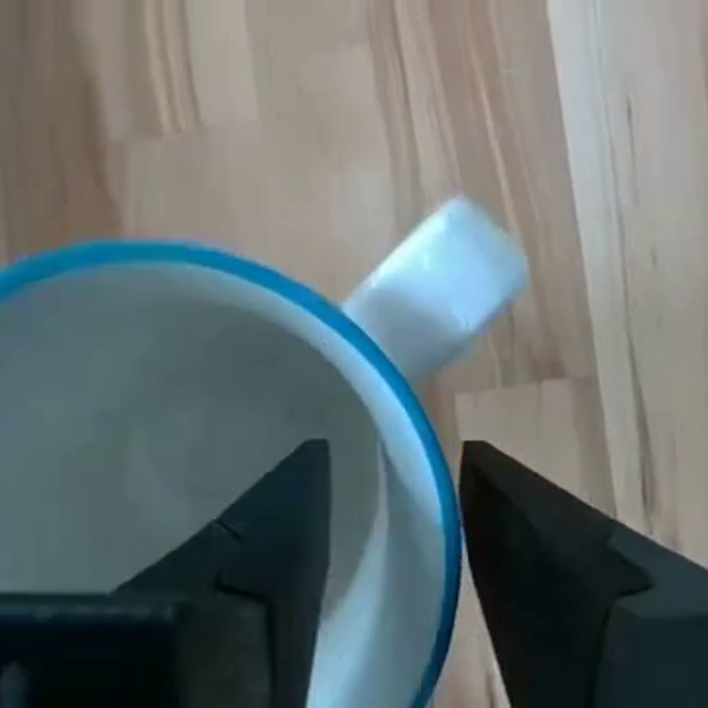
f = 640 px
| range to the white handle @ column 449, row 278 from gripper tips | 1.4 in |
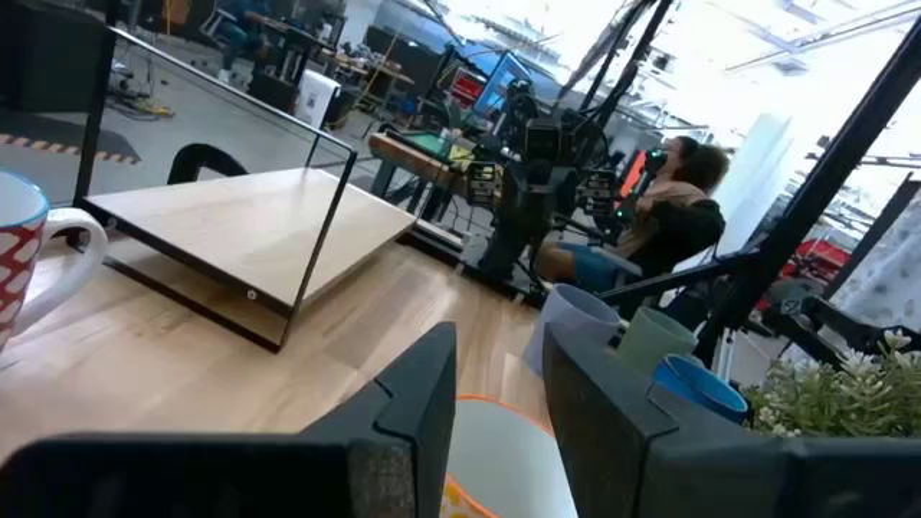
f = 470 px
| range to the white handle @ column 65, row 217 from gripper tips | 10.6 in |
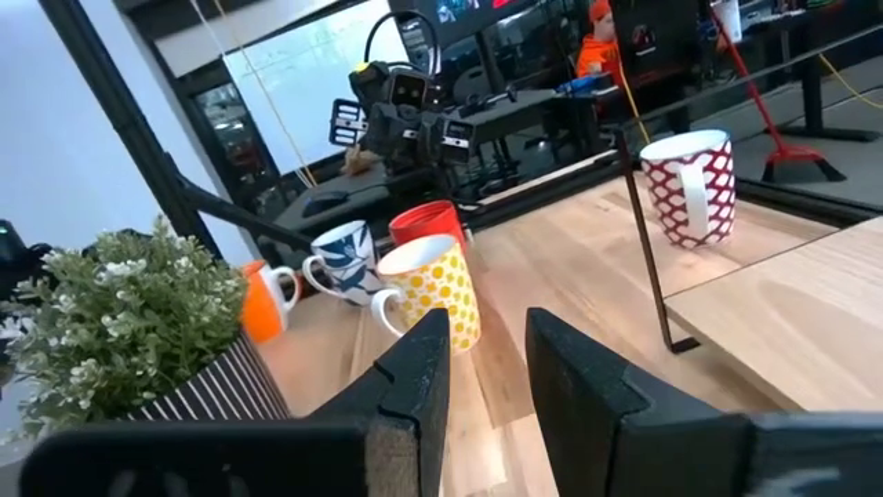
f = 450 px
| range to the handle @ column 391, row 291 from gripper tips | 12.5 in |
